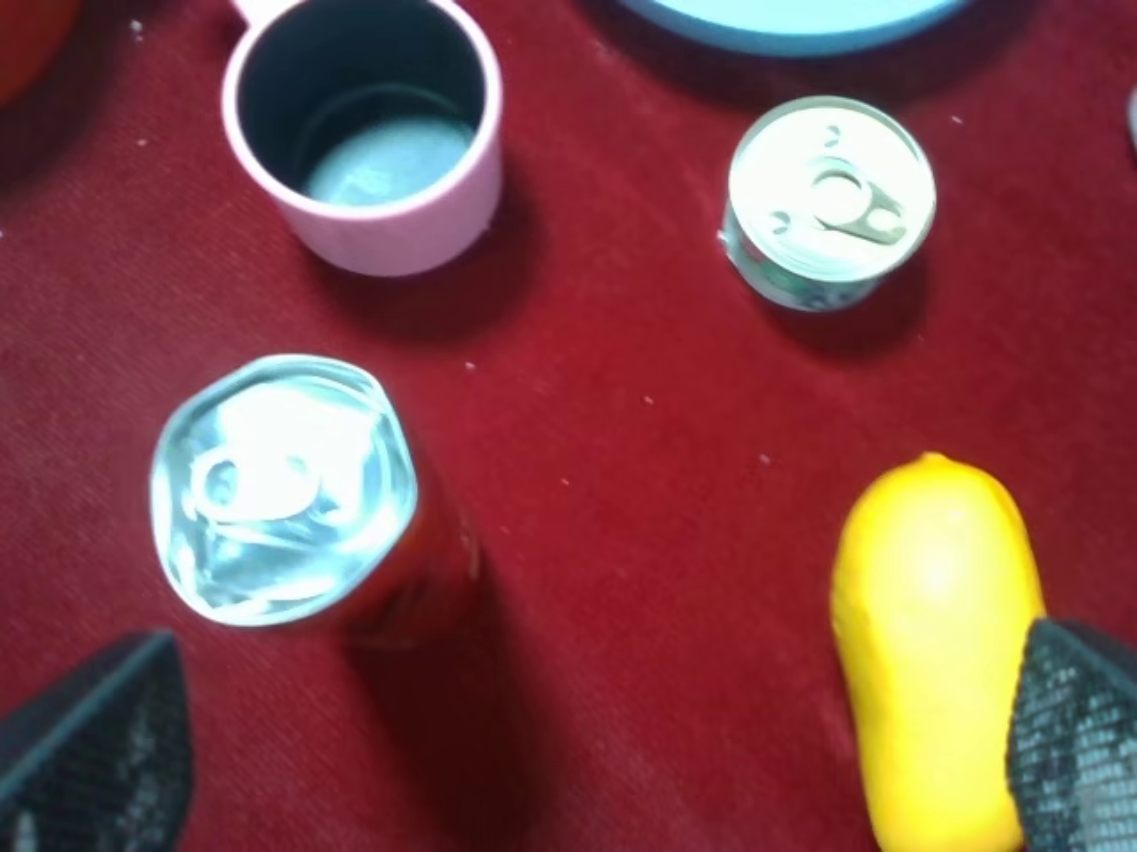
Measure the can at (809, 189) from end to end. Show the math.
Real size ~ 6.8 cm
Opposite edges: (749, 129), (891, 271)
Size in pixels = sqrt((891 - 749)**2 + (271 - 129)**2) = 201 px
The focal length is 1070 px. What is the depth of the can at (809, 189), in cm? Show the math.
Depth = focal length * real size / size in pixels = 1070 * 6.8 / 201 = 36.2 cm
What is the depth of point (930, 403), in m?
0.38
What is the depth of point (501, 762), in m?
0.34
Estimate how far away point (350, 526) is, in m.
0.21
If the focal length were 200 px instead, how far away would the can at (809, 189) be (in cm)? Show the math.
Depth = focal length * real size / size in pixels = 200 * 6.8 / 201 = 6.8 cm
